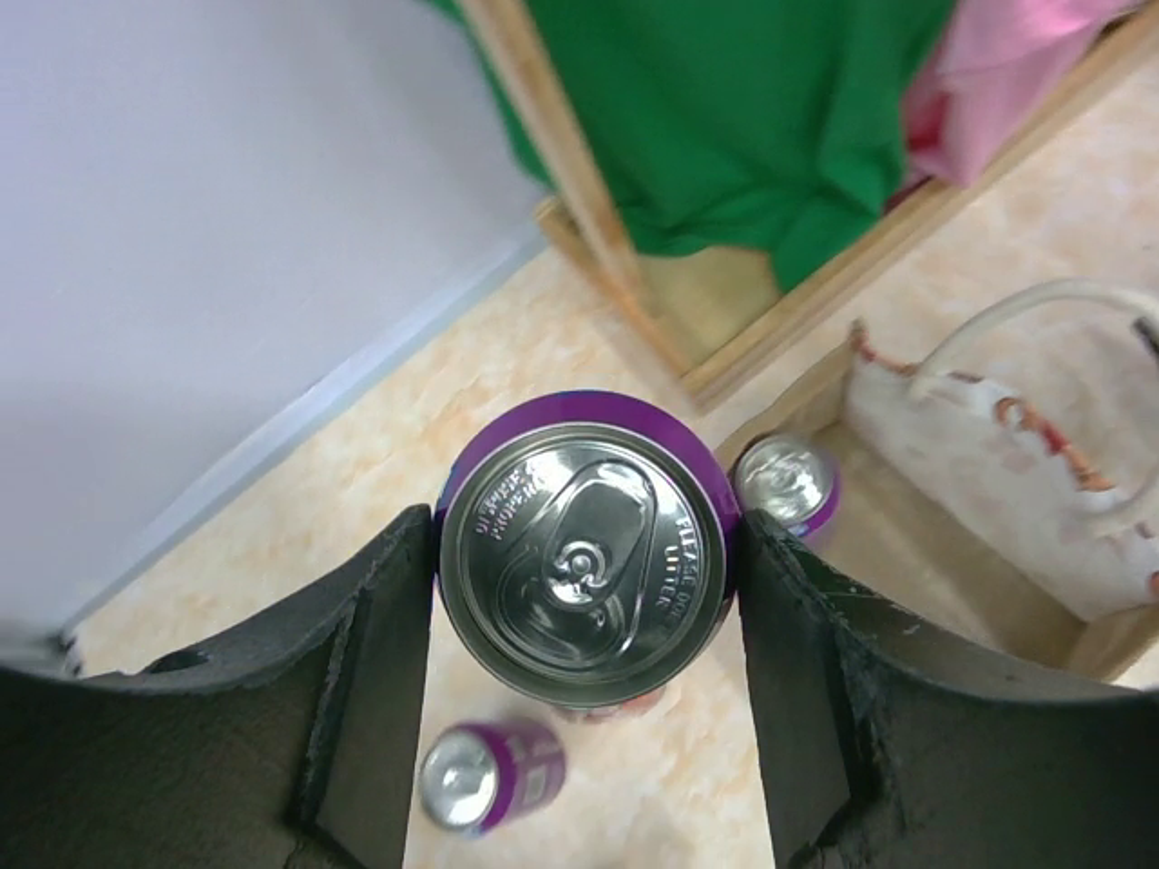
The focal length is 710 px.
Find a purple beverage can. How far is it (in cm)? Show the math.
Position in the image: (489, 773)
Edges: (468, 723), (511, 819)
Size in pixels = √((511 − 468)² + (819 − 723)²) = 105 px
Actual size ≈ 6.1 cm
Distance = focal length × actual size ÷ size in pixels = 710 × 6.1 ÷ 105 = 41.2 cm
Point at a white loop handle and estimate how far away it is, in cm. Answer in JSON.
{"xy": [1069, 288], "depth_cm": 29.1}
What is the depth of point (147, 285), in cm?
51.8
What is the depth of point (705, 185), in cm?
54.9
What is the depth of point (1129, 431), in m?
0.472
